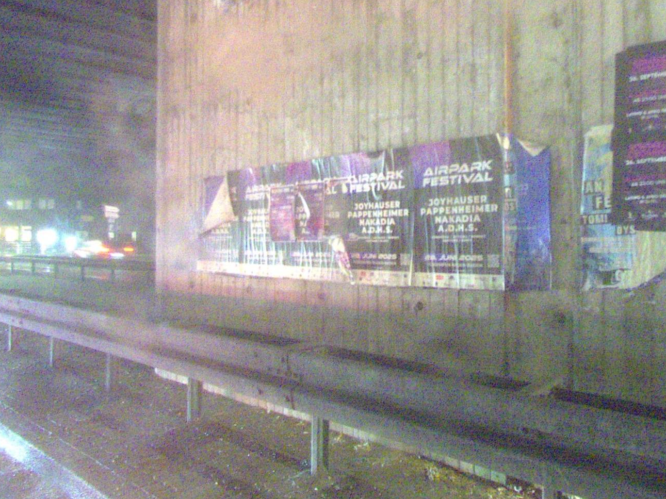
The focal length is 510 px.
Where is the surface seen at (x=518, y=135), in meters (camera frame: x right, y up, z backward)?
(1.00, 0.60, -2.70)

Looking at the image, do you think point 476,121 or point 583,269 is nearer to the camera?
point 583,269

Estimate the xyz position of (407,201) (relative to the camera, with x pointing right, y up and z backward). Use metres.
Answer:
(0.46, 0.28, -3.12)

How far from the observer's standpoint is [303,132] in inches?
147

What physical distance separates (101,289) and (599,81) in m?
15.0

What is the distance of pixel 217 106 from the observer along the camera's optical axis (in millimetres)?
4445

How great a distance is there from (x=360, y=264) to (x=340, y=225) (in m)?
0.31

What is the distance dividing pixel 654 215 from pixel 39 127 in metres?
18.5

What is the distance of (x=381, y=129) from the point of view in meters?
3.27

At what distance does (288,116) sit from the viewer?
12.6 ft

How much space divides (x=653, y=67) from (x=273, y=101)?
263cm

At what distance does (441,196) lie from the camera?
295 cm

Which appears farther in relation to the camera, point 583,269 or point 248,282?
point 248,282

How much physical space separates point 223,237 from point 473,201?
2.34 meters

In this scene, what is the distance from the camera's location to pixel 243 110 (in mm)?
4246

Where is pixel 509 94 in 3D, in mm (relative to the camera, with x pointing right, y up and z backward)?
(952, 809, -2683)

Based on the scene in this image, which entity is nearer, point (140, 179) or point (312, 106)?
point (312, 106)

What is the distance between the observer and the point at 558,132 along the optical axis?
8.36ft

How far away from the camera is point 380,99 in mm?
3247

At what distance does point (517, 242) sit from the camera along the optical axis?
2.68 metres

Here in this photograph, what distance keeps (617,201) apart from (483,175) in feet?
2.36

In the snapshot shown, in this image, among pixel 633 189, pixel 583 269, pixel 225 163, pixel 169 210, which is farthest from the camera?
pixel 169 210

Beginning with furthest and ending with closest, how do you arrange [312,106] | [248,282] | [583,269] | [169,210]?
[169,210]
[248,282]
[312,106]
[583,269]
